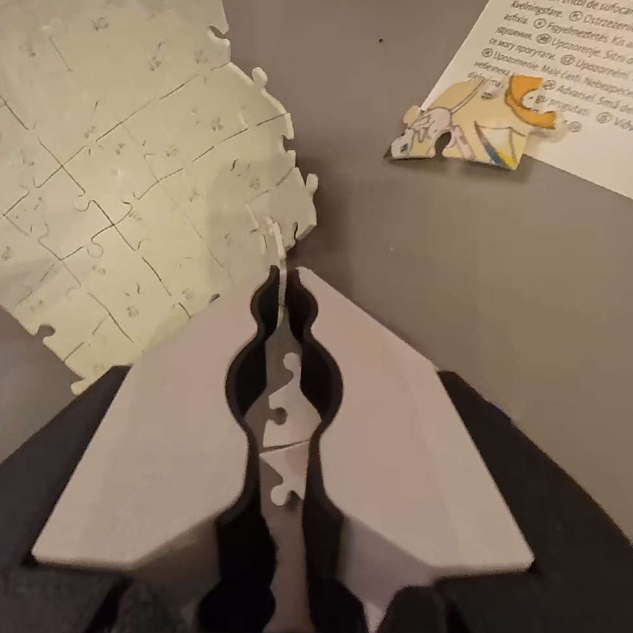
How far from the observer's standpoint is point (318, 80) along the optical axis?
0.180m

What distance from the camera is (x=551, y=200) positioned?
4.91 inches

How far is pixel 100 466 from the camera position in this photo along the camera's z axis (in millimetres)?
73

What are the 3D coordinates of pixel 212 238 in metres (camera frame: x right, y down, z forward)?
(-0.036, -0.026, 0.172)

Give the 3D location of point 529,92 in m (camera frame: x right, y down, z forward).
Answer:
(0.050, -0.054, 0.129)

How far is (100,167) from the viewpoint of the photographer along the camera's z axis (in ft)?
0.515

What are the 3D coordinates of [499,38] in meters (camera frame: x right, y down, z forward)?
(0.047, -0.072, 0.140)

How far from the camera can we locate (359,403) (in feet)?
0.289

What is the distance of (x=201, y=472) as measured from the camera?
0.241 ft

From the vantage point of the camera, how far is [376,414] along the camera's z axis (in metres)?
0.086

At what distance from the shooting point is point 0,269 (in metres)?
0.158

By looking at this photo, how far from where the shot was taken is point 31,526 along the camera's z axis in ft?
0.212
